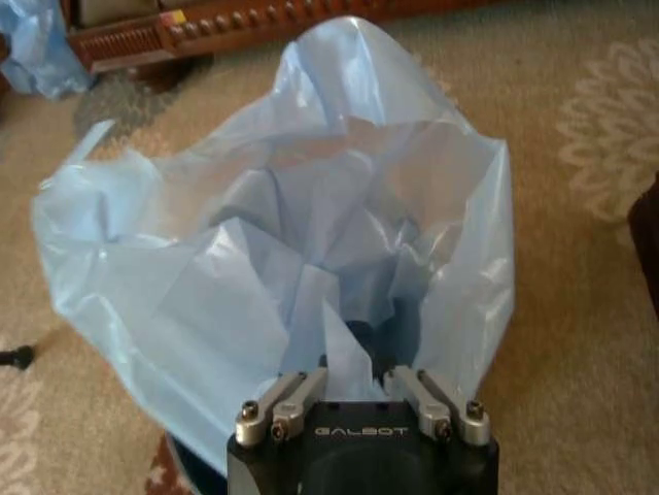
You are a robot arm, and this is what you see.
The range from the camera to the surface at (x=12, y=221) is 79.8 cm.
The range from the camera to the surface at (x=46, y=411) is 55.9 cm.
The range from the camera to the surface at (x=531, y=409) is 41.6 cm.
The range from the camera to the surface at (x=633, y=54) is 60.8 cm.
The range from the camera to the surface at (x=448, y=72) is 69.2 cm.
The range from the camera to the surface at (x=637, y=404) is 39.6 cm.
